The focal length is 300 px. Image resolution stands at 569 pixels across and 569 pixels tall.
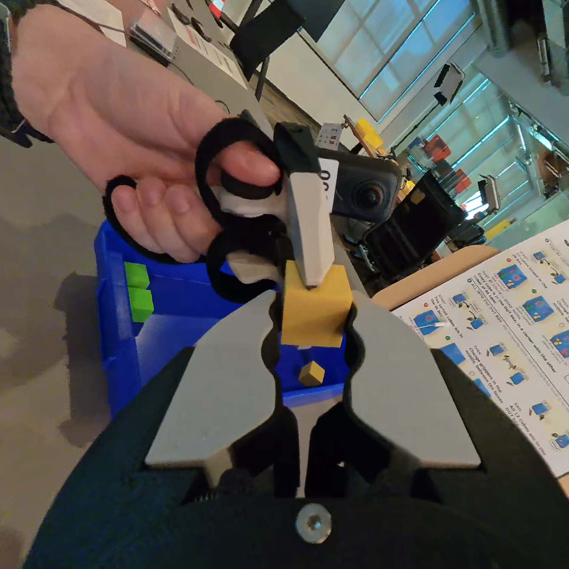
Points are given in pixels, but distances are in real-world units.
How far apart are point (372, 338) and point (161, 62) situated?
1.034 m

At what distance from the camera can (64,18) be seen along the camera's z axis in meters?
0.186

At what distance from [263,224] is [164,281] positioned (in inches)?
9.90

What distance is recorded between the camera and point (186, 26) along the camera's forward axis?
1.252 metres

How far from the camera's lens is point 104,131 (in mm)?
185

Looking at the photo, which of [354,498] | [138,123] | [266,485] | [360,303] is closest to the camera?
[354,498]

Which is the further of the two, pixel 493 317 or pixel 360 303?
pixel 493 317

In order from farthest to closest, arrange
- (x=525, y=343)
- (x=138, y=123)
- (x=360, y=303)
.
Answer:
(x=525, y=343) > (x=138, y=123) > (x=360, y=303)

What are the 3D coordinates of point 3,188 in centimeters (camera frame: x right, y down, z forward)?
(-27.1, -9.0, 33.8)

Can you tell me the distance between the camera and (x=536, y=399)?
1.164 feet

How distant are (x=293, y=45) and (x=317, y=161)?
5644mm

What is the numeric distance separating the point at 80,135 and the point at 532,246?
54.9 cm

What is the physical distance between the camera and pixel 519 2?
14.478 feet

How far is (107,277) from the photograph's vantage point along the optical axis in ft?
0.932

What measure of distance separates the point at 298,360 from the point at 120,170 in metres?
0.331

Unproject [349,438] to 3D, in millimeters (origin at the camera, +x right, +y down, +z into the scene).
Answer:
(17, 39, 70)

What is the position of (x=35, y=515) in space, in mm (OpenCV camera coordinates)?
(-159, 151, 198)

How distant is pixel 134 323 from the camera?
32.3 cm

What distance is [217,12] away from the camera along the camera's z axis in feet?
9.429

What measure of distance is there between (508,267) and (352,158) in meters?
0.354

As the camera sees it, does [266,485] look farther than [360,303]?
Yes

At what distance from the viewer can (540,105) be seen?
438.1 centimetres
